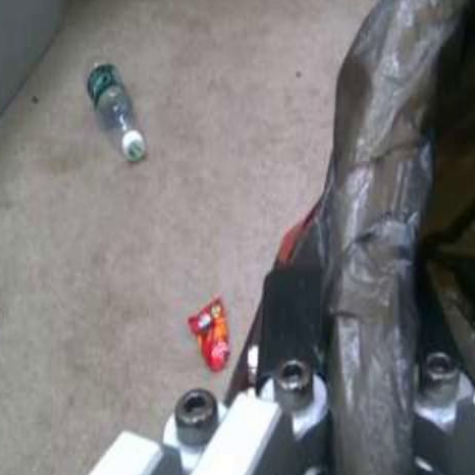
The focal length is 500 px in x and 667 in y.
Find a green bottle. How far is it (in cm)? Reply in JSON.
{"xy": [114, 110], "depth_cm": 80.4}
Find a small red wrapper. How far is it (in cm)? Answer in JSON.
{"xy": [208, 333], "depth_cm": 58.6}
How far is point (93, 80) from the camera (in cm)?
81.9
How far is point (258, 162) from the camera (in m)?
0.794
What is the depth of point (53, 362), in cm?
56.5
